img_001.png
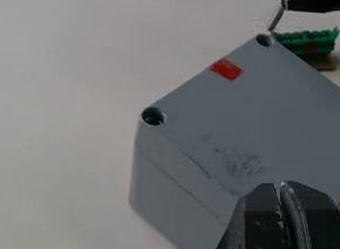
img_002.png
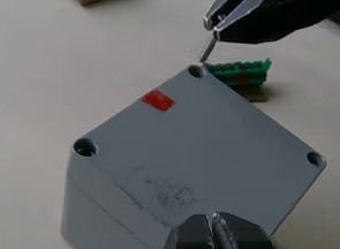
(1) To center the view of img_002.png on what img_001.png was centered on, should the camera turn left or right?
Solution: left
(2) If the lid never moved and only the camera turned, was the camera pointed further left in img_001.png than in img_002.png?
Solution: yes
